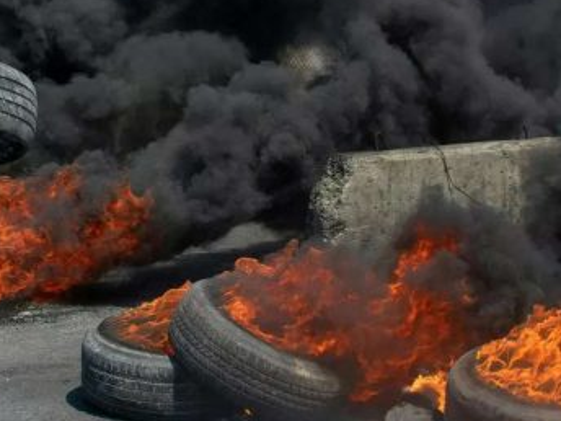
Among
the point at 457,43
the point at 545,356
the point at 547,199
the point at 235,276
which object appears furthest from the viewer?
the point at 457,43

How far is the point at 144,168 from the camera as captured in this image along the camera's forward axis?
9.07 metres

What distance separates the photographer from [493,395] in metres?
4.97

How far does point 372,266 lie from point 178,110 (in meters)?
4.30

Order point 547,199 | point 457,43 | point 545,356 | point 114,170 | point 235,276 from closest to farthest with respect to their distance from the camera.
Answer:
1. point 545,356
2. point 235,276
3. point 547,199
4. point 114,170
5. point 457,43

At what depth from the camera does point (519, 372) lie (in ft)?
17.0

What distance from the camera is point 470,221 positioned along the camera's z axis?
6380 millimetres

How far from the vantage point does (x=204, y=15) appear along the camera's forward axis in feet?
36.2

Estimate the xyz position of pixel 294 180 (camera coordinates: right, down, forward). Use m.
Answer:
(0.10, -0.22, 9.45)

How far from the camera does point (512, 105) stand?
10719 millimetres

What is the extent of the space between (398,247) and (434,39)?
16.1 ft

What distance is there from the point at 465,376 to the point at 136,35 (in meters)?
6.31

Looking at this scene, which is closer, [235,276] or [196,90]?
[235,276]

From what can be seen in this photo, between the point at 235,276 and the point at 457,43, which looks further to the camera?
the point at 457,43

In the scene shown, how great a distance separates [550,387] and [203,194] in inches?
172

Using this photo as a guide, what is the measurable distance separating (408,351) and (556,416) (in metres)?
1.33

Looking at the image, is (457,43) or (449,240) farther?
(457,43)

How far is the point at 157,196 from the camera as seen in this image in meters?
8.97

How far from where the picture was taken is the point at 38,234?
339 inches

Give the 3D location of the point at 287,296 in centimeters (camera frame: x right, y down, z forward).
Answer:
(3, 40, 609)

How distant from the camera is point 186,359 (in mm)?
5925

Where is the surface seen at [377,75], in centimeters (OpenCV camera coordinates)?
(77, -107, 1036)

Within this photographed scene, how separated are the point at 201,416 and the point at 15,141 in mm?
2025
